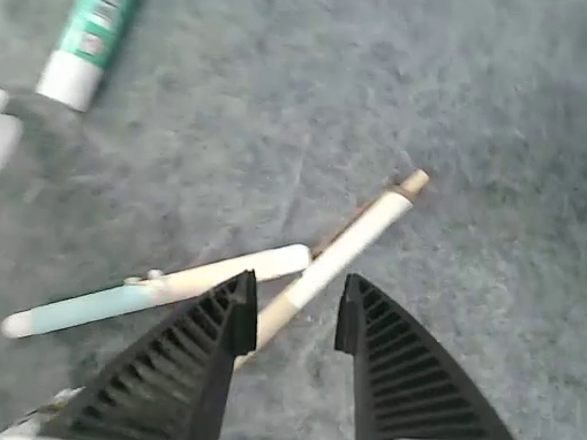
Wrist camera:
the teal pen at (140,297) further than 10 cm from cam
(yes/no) Yes.
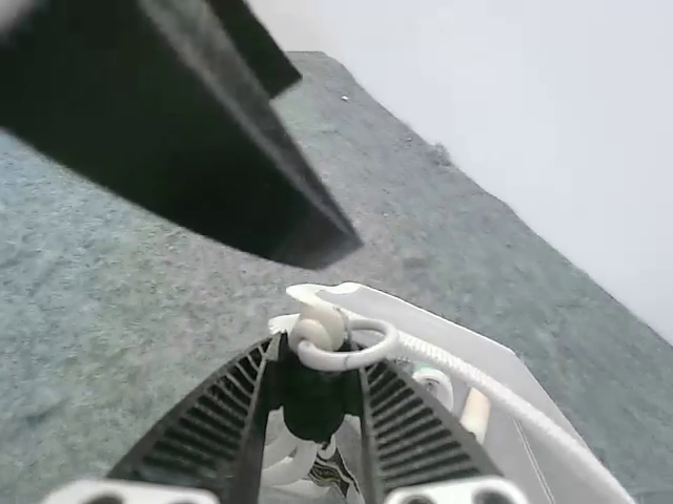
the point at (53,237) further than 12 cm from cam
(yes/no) Yes.
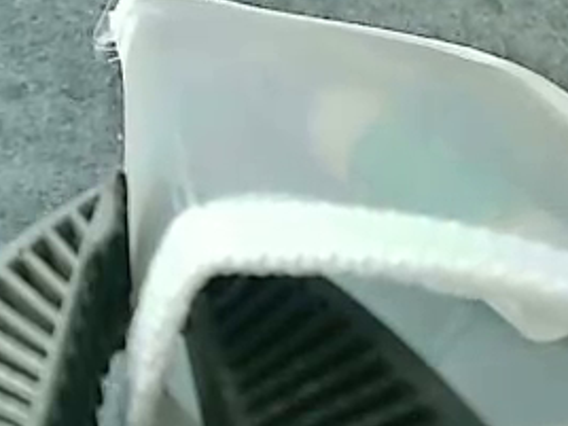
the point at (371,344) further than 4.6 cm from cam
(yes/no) Yes.
